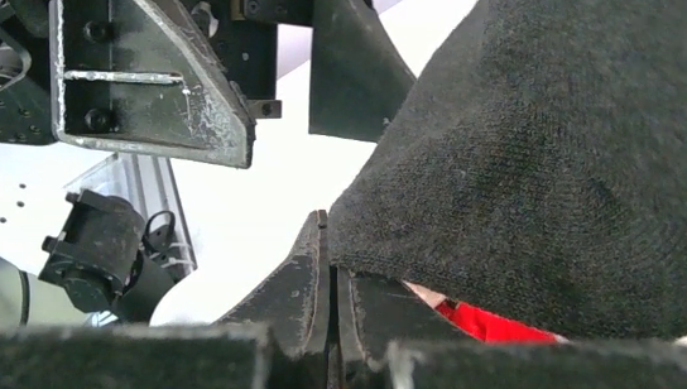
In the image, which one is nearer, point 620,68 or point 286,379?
point 286,379

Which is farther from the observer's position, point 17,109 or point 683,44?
point 17,109

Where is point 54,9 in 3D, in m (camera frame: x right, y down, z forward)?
(-0.095, -0.061, 0.175)

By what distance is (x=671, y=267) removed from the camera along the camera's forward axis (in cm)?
9.4

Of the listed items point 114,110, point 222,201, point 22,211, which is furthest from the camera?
point 222,201

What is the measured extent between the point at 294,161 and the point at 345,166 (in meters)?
0.070

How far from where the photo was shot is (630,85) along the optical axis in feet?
0.313

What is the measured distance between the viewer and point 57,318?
0.622 metres

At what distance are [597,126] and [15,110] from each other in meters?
0.305

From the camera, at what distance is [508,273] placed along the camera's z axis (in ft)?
0.340

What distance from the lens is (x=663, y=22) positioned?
9.2 cm

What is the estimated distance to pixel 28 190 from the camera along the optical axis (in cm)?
45.0

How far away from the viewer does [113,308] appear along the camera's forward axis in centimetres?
50.8

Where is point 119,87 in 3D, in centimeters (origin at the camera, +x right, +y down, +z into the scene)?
(-7.7, -3.6, 18.3)

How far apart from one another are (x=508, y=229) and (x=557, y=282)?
1.3 centimetres

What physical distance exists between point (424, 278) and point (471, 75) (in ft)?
0.138

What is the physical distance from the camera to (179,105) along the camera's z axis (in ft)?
0.528

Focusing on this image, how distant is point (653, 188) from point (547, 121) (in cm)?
2.1

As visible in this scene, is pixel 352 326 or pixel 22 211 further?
pixel 22 211

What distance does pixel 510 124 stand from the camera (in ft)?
0.338

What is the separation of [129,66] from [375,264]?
0.392ft

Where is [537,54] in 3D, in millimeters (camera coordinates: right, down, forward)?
(37, -27, 103)

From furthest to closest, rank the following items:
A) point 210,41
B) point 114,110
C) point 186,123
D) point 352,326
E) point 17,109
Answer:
point 17,109
point 210,41
point 114,110
point 186,123
point 352,326
